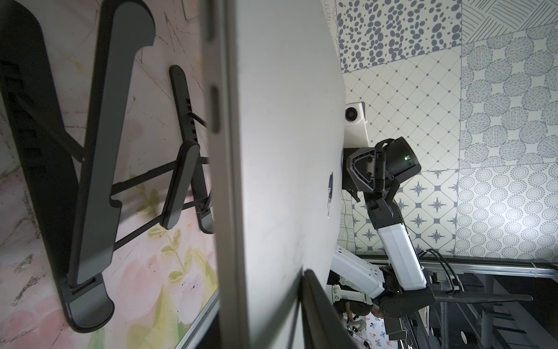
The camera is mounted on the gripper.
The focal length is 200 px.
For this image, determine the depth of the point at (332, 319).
Around 0.065 meters
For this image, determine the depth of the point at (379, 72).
Around 0.656 meters
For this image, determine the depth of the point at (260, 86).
Around 0.047 meters
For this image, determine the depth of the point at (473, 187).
Around 0.620 meters
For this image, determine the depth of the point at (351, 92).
Around 0.697 meters
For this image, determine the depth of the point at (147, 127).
Around 0.255 meters
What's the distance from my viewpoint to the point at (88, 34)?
Around 0.201 meters
